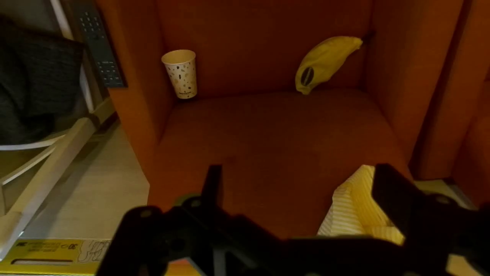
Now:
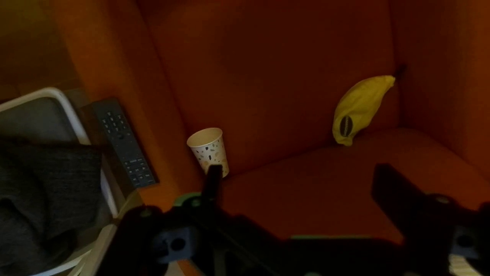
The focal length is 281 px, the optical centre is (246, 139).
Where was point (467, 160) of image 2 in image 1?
[394, 127]
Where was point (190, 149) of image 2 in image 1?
[163, 65]
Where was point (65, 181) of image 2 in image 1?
[46, 69]
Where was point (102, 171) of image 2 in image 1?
[82, 67]
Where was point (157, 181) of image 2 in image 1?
[125, 86]
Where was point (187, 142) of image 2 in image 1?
[162, 58]
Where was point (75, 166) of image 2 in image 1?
[56, 57]
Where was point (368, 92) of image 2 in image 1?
[334, 49]
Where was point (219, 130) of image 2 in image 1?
[193, 53]
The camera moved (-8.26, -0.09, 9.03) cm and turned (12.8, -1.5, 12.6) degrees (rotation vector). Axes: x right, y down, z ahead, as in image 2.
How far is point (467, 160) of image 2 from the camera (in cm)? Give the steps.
In image 1: (394, 127)
Lens distortion: small
Without the rotation = (394, 127) rotated by (-12.8, 1.5, -12.6) degrees = (405, 156)
Shift in x = 405 - 467 = -62 px
Pixels from centre = 405 - 246 = 159 px
Depth = (focal length · move right - pixels from centre · move ahead) / shift = (281 · (-8.26) - 159 · 9.03) / (-62) = (-2321.06 - 1435.77) / (-62) = -3756.83 / (-62) = 60.6 cm
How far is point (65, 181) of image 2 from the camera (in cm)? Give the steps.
In image 1: (46, 69)
Lens distortion: small
Without the rotation = (46, 69) rotated by (-12.8, 1.5, -12.6) degrees = (56, 176)
Shift in x = 56 - 65 = -9 px, too small to triangulate
Depth by eye ≈ 68.7 cm
